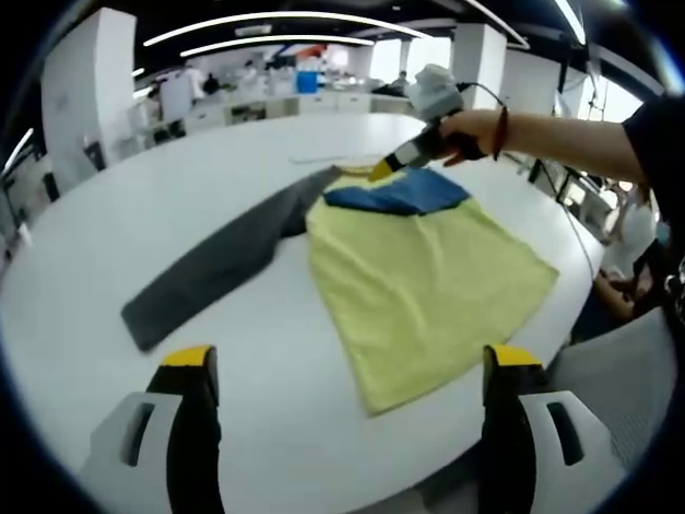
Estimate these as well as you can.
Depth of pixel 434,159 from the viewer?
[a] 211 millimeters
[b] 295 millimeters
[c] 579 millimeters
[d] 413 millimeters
b
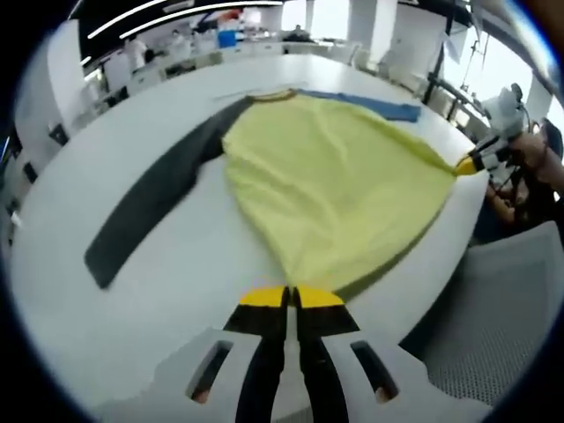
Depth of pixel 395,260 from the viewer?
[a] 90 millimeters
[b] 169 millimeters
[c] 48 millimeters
b
